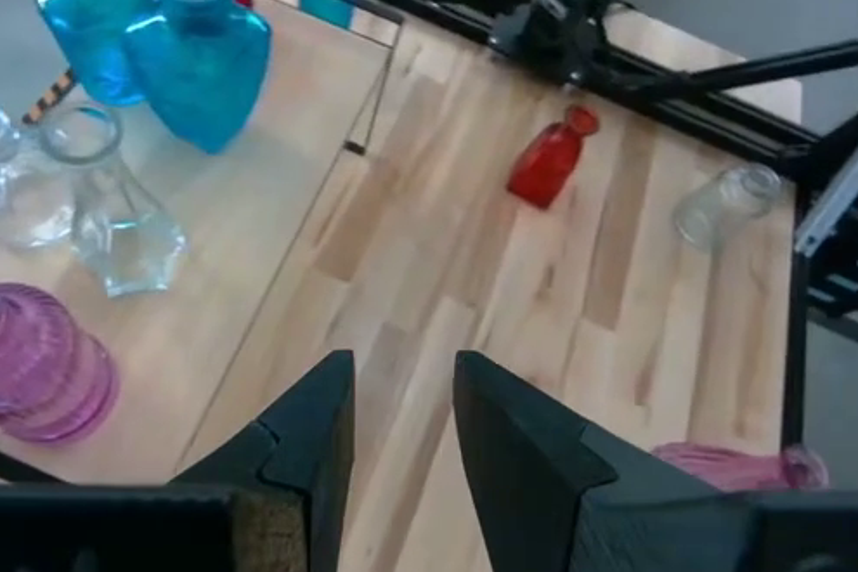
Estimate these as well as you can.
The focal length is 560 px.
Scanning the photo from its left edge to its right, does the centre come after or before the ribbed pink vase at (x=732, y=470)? before
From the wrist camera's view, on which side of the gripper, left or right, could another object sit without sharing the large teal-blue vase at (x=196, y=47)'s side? right
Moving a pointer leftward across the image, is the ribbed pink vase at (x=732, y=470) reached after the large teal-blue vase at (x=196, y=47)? no
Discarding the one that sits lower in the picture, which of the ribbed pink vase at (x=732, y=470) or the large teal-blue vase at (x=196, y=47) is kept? the large teal-blue vase
